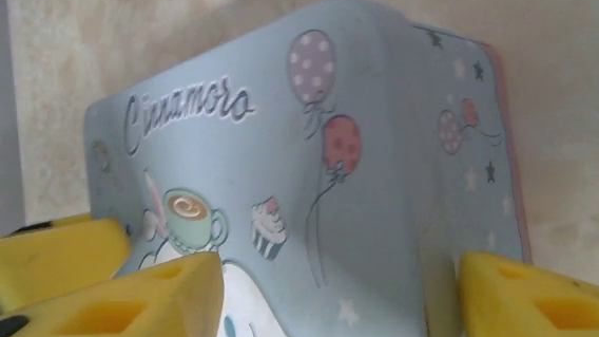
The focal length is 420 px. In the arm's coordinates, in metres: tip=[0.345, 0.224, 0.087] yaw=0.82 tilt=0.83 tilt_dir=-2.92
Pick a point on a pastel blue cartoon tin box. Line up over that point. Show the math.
Pastel blue cartoon tin box: at (329, 150)
Going straight down, the gripper lands at: (340, 272)
Offset right in the image ≈ -0.001 m
Offset up in the image ≈ 0.028 m
Image right, in the arm's axes = (cos(yaw), sin(yaw)) = (cos(0.82), sin(0.82)) = (0.682, 0.731)
Image up, in the arm's axes = (-sin(yaw), cos(yaw)) = (-0.731, 0.682)
Move = offset right × image right + offset up × image up = -0.001 × (0.682, 0.731) + 0.028 × (-0.731, 0.682) = (-0.021, 0.018) m
Target = tip + move = (0.345, 0.224) + (-0.021, 0.018) = (0.324, 0.242) m
Distance to move = √((-0.021)² + 0.018²) = 0.028 m
Lined up before the move (within 0.02 m)? 0.028 ≥ 0.02, so no
